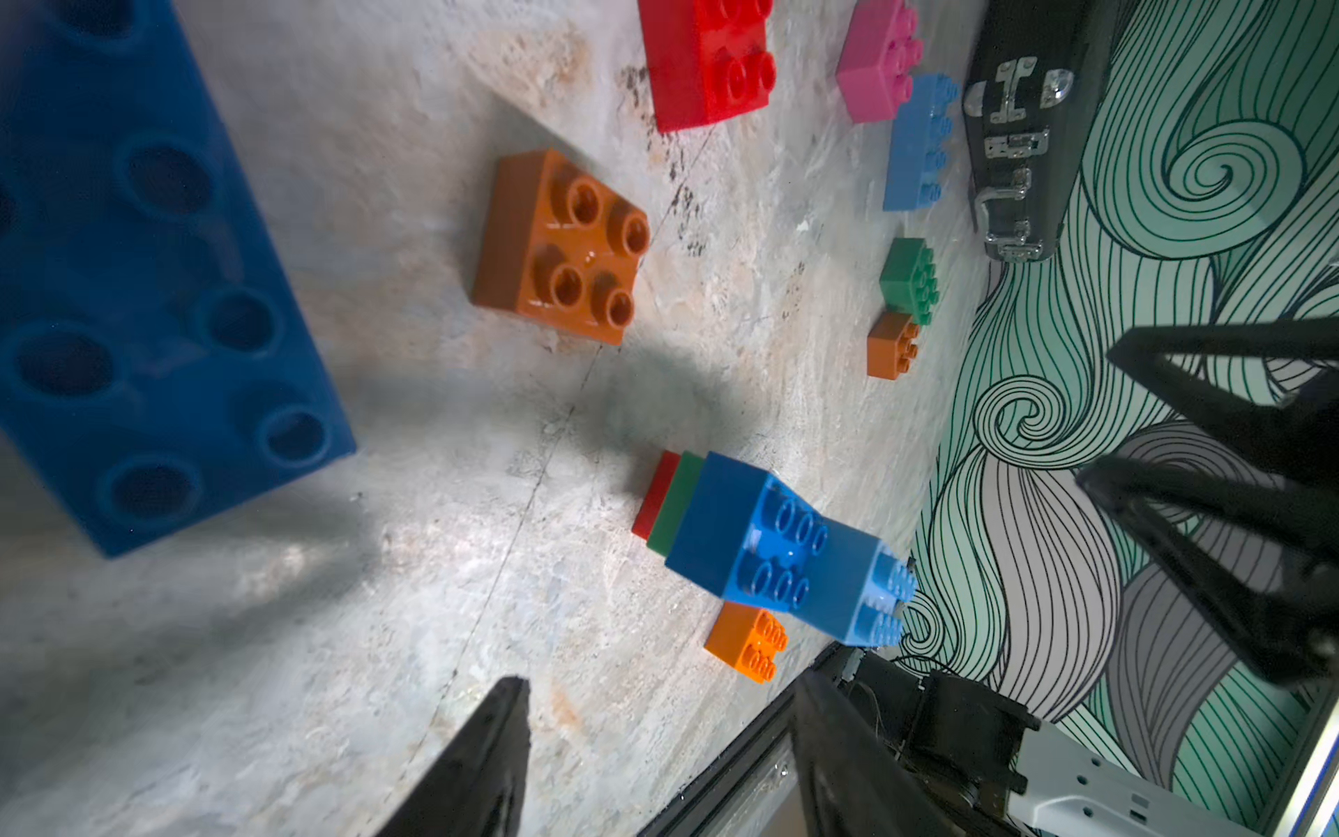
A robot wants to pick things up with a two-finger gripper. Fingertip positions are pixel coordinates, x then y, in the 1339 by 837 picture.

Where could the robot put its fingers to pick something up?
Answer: [[508, 382], [581, 125]]

